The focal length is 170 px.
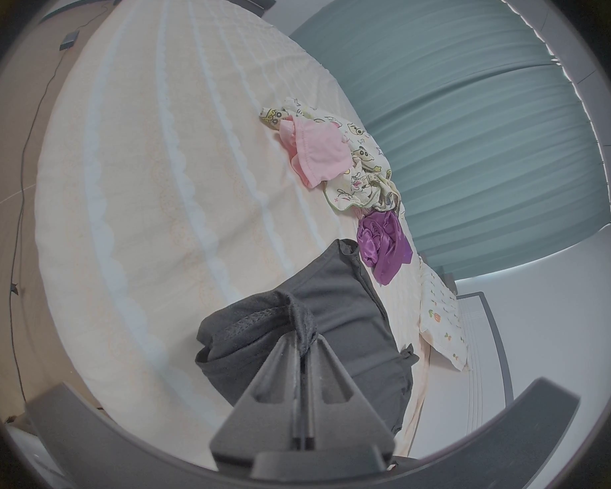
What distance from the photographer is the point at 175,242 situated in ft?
0.38

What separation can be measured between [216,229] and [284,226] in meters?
0.09

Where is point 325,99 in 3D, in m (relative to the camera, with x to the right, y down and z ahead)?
(0.080, -0.565, 0.550)

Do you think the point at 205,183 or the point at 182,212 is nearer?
the point at 182,212

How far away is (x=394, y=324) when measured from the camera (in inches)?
16.85

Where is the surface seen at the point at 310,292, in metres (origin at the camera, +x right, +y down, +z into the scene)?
(0.006, 0.059, 0.209)

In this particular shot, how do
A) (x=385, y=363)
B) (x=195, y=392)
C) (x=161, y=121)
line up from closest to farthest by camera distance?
(x=195, y=392) → (x=161, y=121) → (x=385, y=363)

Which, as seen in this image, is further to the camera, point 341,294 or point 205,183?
point 341,294

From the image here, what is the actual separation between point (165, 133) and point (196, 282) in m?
0.15

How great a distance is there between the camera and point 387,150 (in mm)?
1296

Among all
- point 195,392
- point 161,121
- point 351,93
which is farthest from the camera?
point 351,93

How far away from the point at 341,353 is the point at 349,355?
0.080ft

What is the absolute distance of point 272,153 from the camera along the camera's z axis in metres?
0.23

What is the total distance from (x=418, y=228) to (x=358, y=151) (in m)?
1.40

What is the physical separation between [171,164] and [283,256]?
0.15 metres

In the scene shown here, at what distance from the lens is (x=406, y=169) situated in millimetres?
1279

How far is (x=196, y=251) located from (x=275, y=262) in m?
0.09

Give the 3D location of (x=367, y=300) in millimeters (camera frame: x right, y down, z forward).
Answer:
(119, 107, 312)

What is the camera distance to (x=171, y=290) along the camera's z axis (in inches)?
4.16

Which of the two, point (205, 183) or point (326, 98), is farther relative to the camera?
point (326, 98)

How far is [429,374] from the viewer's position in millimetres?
629

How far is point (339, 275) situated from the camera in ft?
0.86

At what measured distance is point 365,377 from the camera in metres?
0.25
